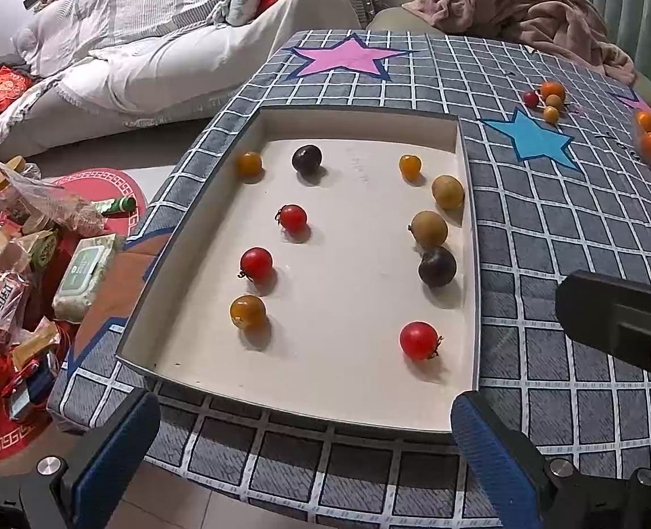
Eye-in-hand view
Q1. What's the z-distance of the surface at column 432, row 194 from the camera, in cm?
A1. 28.6 centimeters.

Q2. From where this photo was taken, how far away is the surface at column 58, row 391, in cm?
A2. 19.8 centimeters.

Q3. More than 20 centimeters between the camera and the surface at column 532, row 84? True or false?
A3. True.

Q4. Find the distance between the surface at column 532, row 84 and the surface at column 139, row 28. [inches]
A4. 72.9 inches.

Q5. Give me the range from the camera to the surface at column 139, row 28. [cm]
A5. 134.5 centimeters.

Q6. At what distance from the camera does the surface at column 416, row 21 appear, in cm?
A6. 79.7 centimeters.

